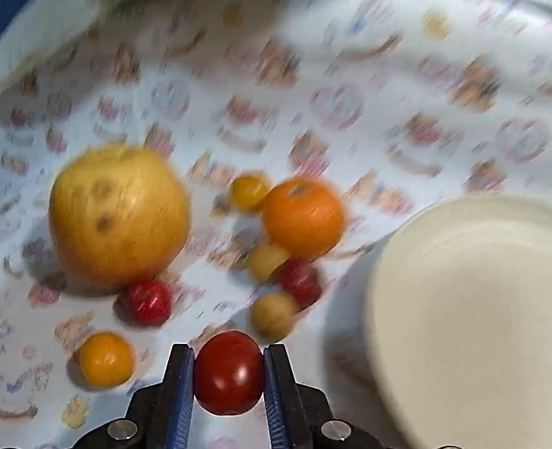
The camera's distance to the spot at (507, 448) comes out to 0.124 m.
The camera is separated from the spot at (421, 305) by 0.186 m.
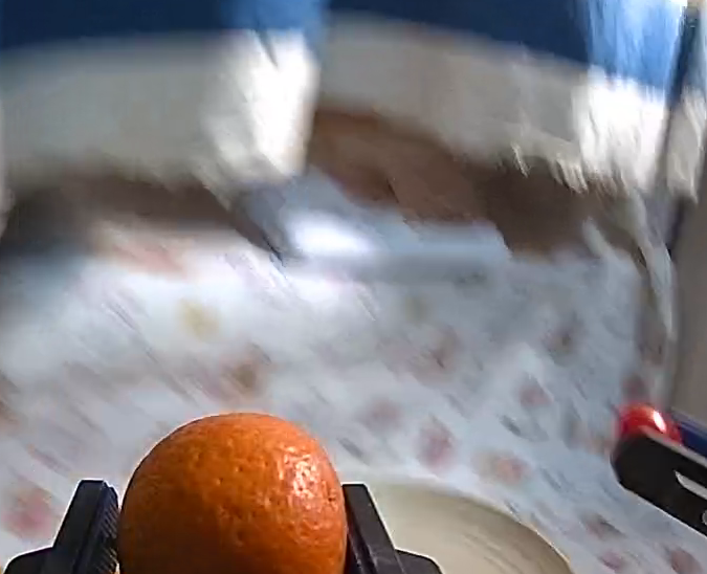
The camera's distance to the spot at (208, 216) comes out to 0.372 m.
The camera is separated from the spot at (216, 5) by 0.198 m.
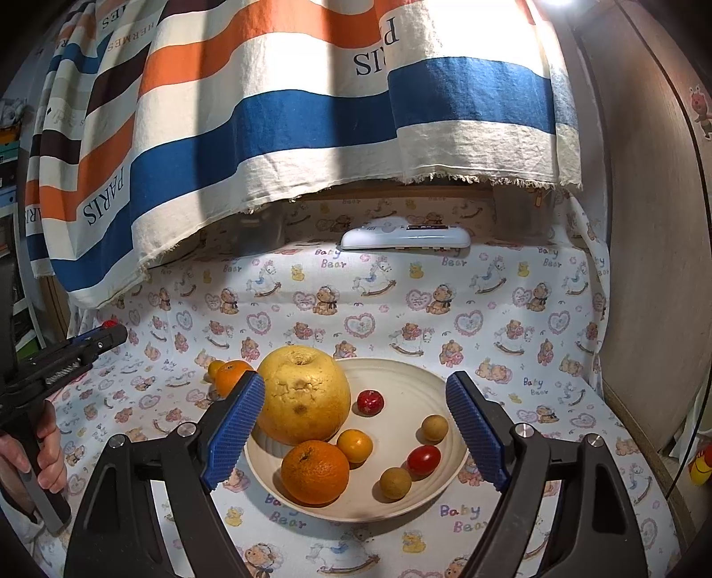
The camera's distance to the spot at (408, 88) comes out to 0.191 m.
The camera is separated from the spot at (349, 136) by 0.283 m.
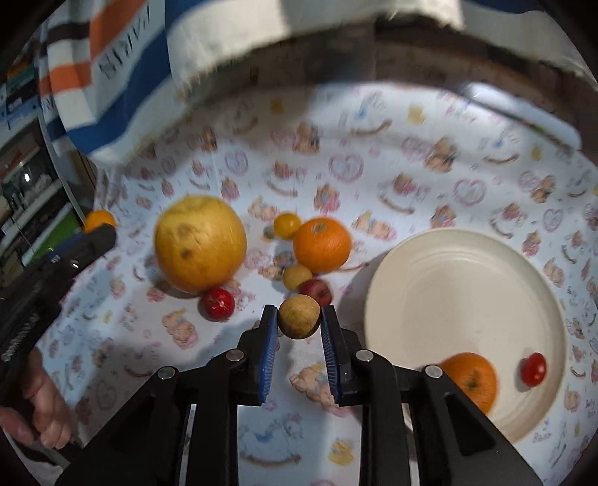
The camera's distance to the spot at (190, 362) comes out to 0.152 m.
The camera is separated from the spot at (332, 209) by 0.251 m.
